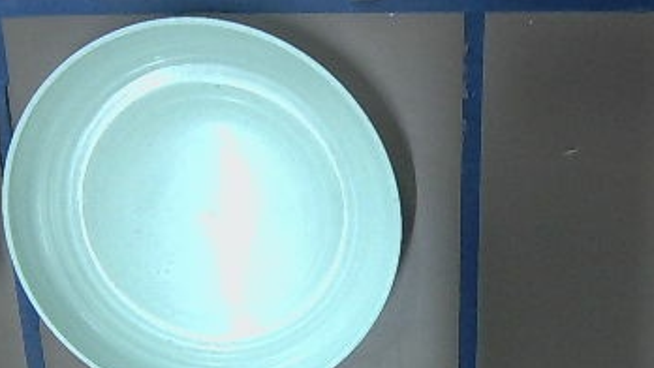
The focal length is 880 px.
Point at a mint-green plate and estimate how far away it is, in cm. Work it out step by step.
Pixel: (202, 205)
Edge pixels: (20, 122), (383, 303)
Apparent size = sqrt((383 - 20)^2 + (303 - 122)^2) = 406 px
Actual size: about 19.7 cm
Distance from the camera = focal length * actual size / apparent size = 880 * 19.7 / 406 = 42.7 cm
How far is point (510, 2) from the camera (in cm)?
42.7
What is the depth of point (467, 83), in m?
0.438
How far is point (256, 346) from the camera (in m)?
0.469
